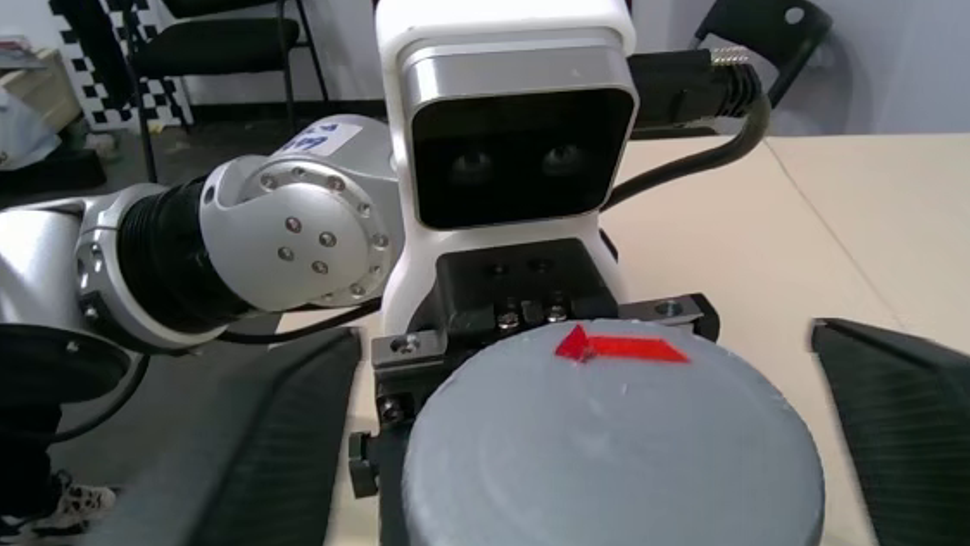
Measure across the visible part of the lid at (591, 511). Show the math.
Real size ≈ 4.3 cm
Edge pixels: (404, 511), (824, 511)
Apparent size = 824 − 404 = 420 px
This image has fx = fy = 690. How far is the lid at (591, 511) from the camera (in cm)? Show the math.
Depth = focal length × real size / apparent size = 690 × 4.3 / 420 = 7.1 cm
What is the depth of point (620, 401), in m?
0.080
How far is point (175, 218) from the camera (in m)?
0.236
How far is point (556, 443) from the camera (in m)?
0.074
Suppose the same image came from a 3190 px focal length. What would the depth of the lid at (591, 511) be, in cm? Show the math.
Depth = focal length × real size / apparent size = 3190 × 4.3 / 420 = 32.7 cm
